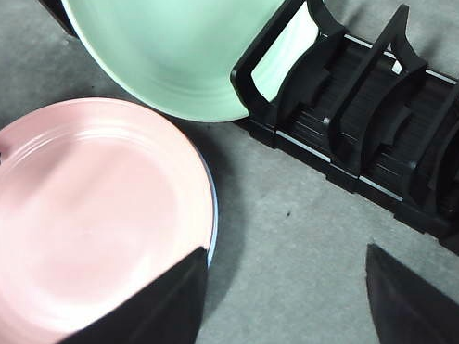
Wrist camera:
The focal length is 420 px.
From where the fingers are now, what move reaches the pale green plate at 176,21? Give all three directions. A rough figure will do.
Left 77 mm, up 55 mm, forward 209 mm.
Determine how far the end effector tips are from the pink plate at 83,217. A rough figure will do.
251 mm.
How far does the hand need to go straight ahead to be even with the black rack at 398,151? A rough figure will do.
189 mm.
Align with the black rack at 398,151: left or right?
Right.
